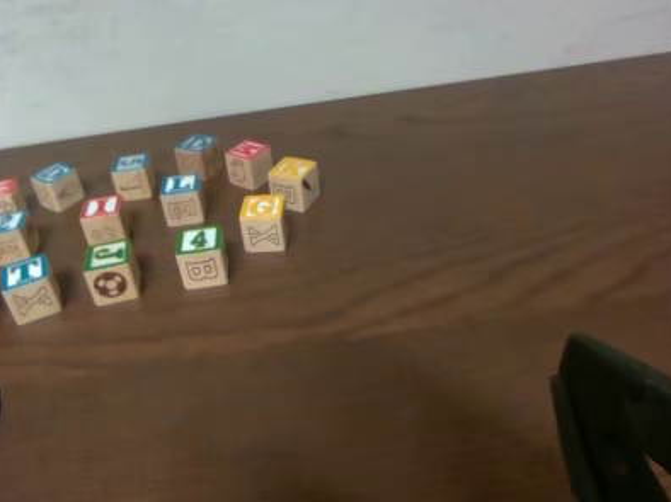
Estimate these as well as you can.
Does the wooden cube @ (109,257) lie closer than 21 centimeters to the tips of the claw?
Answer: No.
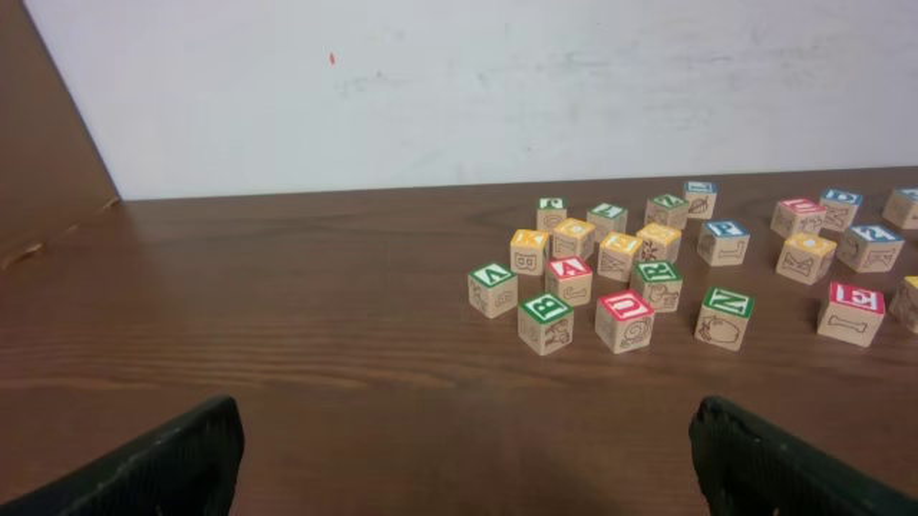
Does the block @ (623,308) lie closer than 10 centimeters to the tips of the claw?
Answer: No.
